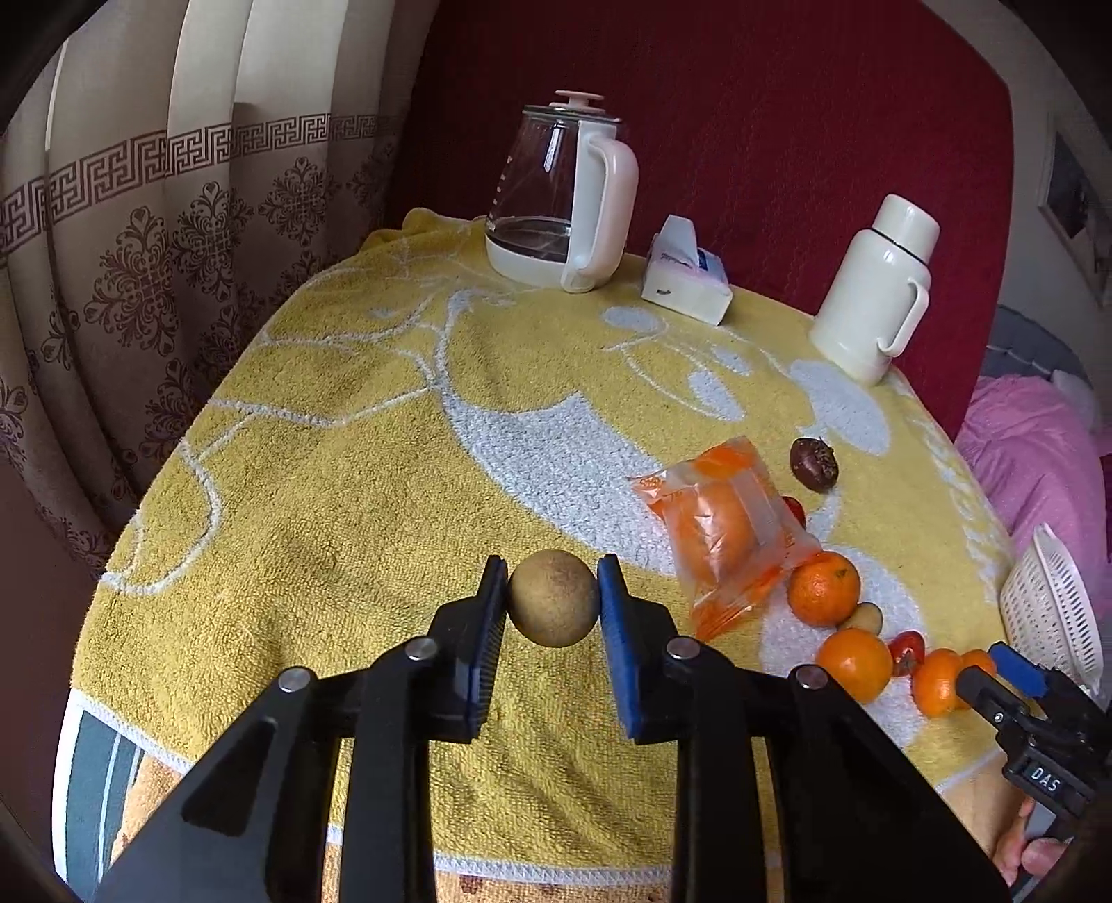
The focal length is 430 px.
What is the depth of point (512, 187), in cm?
36.3
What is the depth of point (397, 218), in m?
0.892
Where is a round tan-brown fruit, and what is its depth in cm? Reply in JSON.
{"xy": [554, 590], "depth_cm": 11.1}
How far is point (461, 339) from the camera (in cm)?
29.3
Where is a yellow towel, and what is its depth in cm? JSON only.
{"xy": [422, 415], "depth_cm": 23.8}
